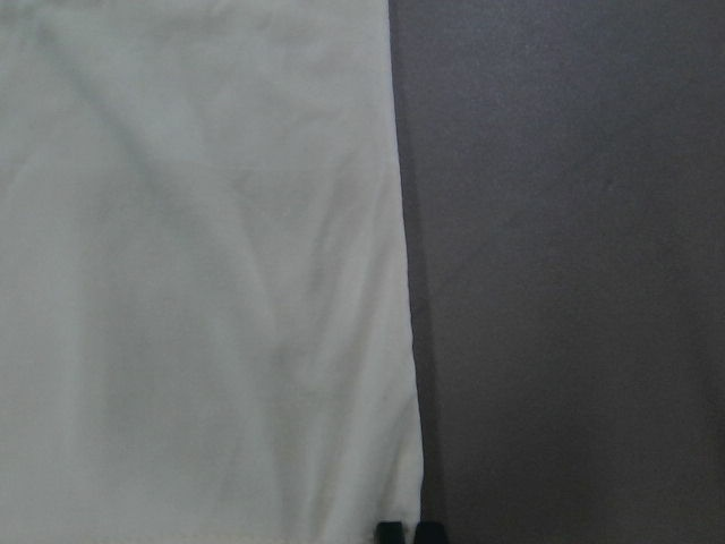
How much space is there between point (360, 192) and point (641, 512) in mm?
130

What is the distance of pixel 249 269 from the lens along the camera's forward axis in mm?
172

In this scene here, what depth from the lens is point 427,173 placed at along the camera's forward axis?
180mm

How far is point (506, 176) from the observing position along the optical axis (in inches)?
7.01

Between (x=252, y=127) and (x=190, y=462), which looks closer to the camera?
(x=190, y=462)

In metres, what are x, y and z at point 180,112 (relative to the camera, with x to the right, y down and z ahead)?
(-0.065, -0.056, 0.186)

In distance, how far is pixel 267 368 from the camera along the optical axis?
0.541 feet

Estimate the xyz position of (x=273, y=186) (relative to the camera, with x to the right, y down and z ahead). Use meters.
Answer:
(-0.031, -0.029, 0.179)

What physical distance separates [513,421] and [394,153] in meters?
0.096

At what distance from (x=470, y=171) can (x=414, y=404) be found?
80mm

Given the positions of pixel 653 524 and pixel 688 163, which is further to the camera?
pixel 688 163

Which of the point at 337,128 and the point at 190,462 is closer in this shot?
the point at 190,462

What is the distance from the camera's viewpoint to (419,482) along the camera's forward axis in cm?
15.6

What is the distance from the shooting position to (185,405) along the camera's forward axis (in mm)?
164

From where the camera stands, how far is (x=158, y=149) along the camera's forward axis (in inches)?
7.21

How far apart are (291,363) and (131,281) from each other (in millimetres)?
60

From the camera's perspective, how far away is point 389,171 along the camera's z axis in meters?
0.179

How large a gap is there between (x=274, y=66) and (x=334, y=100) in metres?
0.026

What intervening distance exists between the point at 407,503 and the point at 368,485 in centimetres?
1.3

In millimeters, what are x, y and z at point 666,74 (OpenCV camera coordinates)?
(107, -69, 184)

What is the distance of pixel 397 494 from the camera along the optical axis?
155 millimetres
